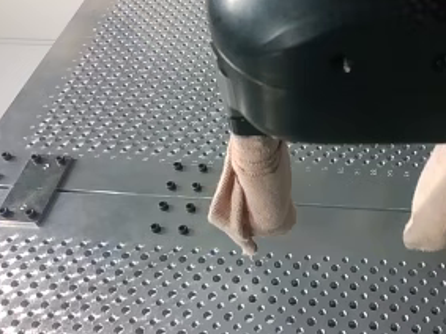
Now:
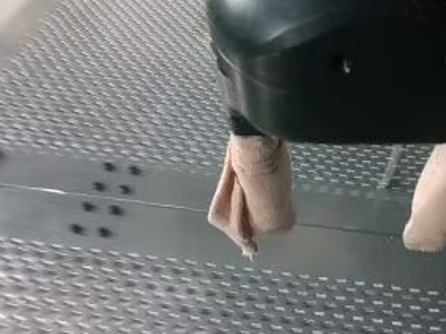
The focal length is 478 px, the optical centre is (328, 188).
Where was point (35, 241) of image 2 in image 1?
[120, 243]
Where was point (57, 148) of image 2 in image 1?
[127, 152]
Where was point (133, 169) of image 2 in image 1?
[202, 167]
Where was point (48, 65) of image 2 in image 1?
[106, 72]
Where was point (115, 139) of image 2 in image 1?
[181, 139]
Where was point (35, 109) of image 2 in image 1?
[100, 116]
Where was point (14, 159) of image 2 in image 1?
[86, 165]
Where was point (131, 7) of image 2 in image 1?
[178, 8]
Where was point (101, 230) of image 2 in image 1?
[181, 229]
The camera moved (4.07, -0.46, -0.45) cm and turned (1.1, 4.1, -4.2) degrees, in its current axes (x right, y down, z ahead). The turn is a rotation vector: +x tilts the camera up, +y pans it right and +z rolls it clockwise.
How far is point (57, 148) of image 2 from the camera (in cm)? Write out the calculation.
In image 1: (127, 152)
Lens distortion: small
Corrected for the turn = (127, 152) rotated by (-1.1, -4.1, 4.2) degrees = (89, 144)
Disparity in x = 89 - 57 = 32 px
Pixels from centre = 89 - 328 = -239 px
Depth = (focal length * move right - pixels from centre * move ahead) / disparity = (478 * 4.07 - (-239) * (-0.45)) / 32 = (1945.46 - 107.55) / 32 = 1837.91 / 32 = 57.4 cm
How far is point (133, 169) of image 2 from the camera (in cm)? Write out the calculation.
In image 1: (202, 167)
Lens distortion: small
Corrected for the turn = (202, 167) rotated by (-1.1, -4.1, 4.2) degrees = (166, 165)
Disparity in x = 166 - 133 = 33 px
Pixels from centre = 166 - 328 = -162 px
Depth = (focal length * move right - pixels from centre * move ahead) / disparity = (478 * 4.07 - (-162) * (-0.45)) / 33 = (1945.46 - 72.9) / 33 = 1872.56 / 33 = 56.7 cm
